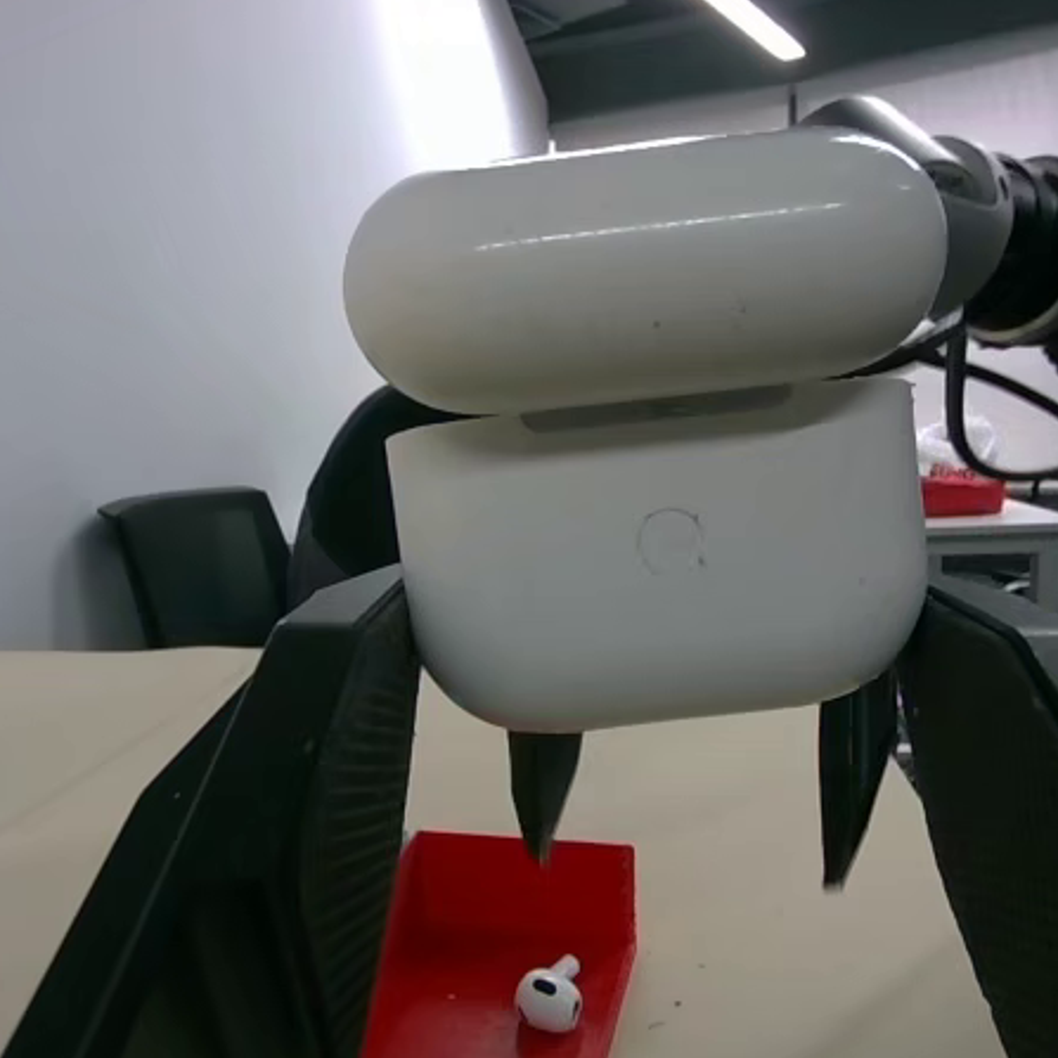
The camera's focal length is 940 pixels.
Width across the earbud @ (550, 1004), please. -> Roughly 1.9cm
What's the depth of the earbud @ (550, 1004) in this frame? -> Roughly 26.7cm
